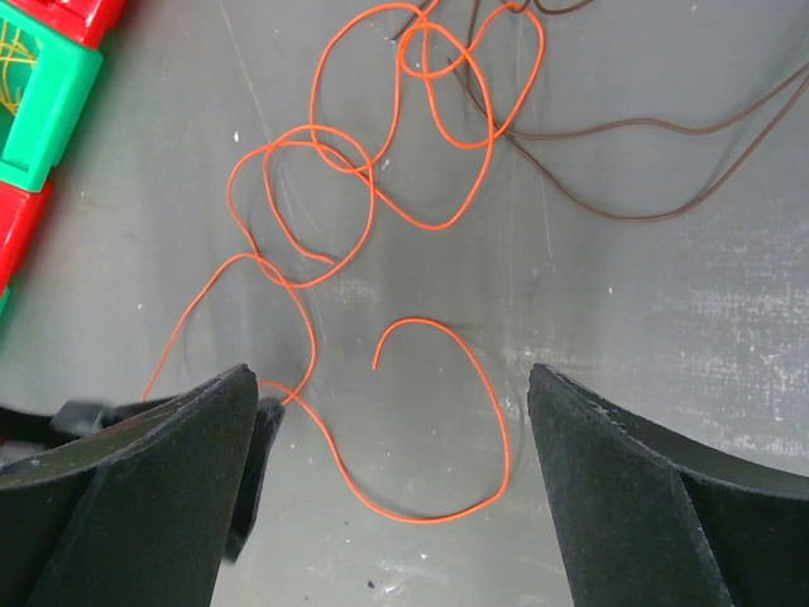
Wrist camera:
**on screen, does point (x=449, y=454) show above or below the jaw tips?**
Below.

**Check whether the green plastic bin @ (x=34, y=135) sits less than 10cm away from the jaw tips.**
No.

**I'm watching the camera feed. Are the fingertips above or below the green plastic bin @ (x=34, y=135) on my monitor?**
Below.

